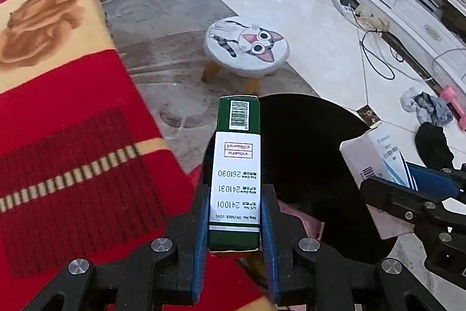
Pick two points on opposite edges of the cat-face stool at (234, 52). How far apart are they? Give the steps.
True size ≈ 24.3 cm
Edge pixels: (204, 43), (282, 66)
Apparent size = √((282 − 204)² + (66 − 43)²) = 81 px
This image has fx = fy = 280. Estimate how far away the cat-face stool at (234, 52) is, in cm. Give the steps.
Distance from the camera = focal length × true size / apparent size = 280 × 24.3 / 81 = 84.0 cm
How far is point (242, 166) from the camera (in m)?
0.117
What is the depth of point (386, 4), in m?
1.262
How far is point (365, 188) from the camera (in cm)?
15.3
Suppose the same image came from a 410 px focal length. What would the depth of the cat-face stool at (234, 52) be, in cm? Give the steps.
Distance from the camera = focal length × true size / apparent size = 410 × 24.3 / 81 = 123.0 cm
